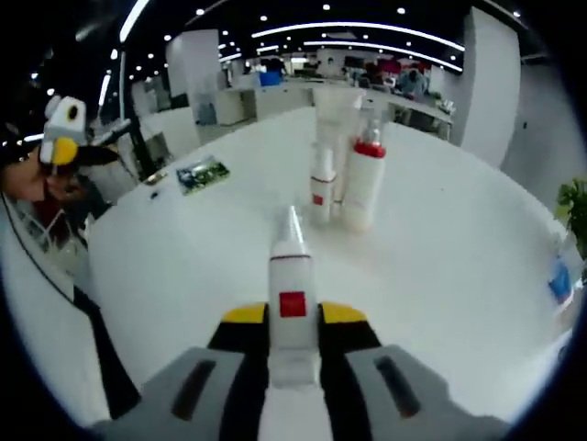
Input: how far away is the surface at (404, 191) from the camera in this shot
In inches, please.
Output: Roughly 13.4 in from the viewpoint.
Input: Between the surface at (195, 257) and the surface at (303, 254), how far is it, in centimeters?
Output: Roughly 19.6 cm.
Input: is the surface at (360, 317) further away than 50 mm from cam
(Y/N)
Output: Y
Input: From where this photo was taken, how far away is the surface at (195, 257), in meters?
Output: About 0.243 m.
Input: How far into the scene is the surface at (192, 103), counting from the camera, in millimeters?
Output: Around 3299 mm.
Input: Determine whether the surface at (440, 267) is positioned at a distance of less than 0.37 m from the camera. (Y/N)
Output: Y
